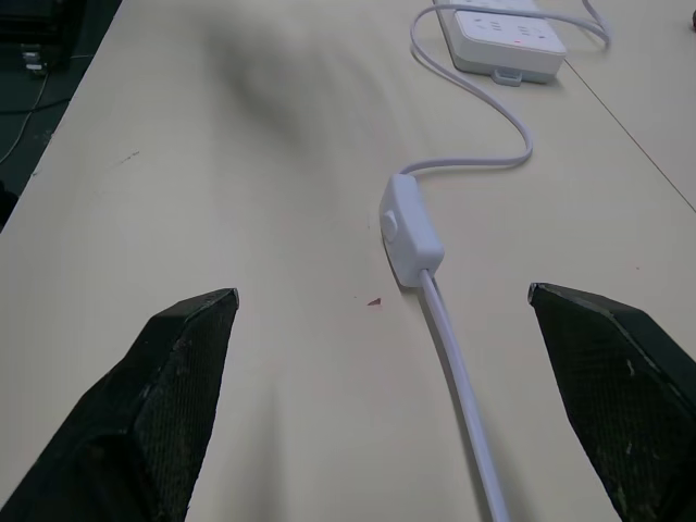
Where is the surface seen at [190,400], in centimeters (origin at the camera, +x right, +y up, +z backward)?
(-2.6, -2.4, -7.4)

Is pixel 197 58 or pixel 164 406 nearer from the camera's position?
pixel 164 406

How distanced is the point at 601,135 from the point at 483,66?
0.106m

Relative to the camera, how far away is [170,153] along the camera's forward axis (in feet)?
0.774

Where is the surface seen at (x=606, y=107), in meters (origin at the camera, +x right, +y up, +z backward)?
(0.214, 0.125, -0.345)

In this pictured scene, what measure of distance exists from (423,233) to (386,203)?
0.033 metres

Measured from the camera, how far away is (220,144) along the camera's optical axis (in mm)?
247

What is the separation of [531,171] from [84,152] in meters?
0.263

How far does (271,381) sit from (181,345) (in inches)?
3.93

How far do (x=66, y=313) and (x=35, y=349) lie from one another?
1.7 cm

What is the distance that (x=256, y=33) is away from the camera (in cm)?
33.6

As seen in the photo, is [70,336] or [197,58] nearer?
[70,336]

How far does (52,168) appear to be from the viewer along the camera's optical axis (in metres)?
0.219

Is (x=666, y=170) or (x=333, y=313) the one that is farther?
(x=666, y=170)

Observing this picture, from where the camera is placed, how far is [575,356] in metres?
0.083

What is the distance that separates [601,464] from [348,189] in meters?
0.184

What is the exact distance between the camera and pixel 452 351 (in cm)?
17.2

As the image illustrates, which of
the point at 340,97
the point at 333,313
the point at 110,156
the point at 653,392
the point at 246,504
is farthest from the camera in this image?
the point at 340,97

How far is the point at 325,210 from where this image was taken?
22.6 cm

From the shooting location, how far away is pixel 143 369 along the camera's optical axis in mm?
65

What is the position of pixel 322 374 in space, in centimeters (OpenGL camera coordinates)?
(-0.8, -4.5, -17.0)

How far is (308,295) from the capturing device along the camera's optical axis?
19.2cm

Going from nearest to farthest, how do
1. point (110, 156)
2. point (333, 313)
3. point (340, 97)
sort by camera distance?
point (333, 313) < point (110, 156) < point (340, 97)
